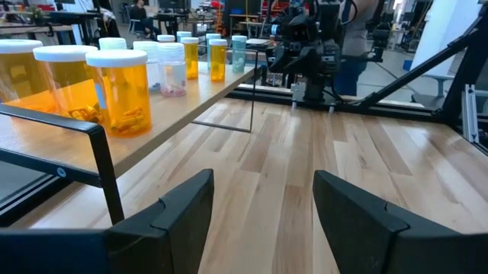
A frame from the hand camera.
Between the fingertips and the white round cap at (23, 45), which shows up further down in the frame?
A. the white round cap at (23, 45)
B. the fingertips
B. the fingertips
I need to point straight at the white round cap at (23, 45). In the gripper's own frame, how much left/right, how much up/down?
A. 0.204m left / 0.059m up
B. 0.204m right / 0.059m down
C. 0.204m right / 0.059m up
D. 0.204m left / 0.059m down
A. 0.204m left / 0.059m up
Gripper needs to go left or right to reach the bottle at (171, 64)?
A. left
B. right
A. left
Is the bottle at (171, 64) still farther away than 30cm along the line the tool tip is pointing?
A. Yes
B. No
B. No
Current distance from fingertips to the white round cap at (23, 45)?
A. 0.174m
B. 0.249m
B. 0.249m
